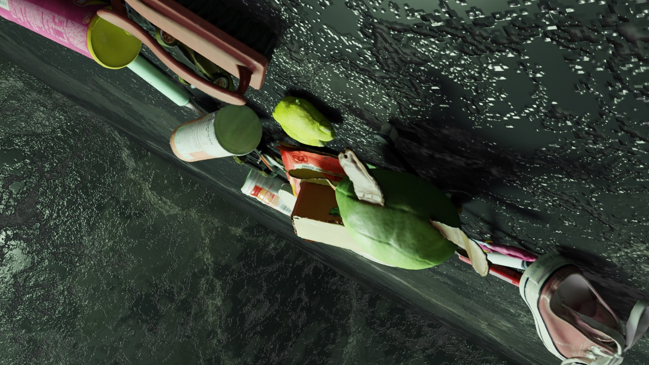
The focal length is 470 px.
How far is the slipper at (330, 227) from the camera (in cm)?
86.5
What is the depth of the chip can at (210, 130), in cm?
71.9
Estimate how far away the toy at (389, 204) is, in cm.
46.6
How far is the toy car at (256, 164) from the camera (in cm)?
81.9
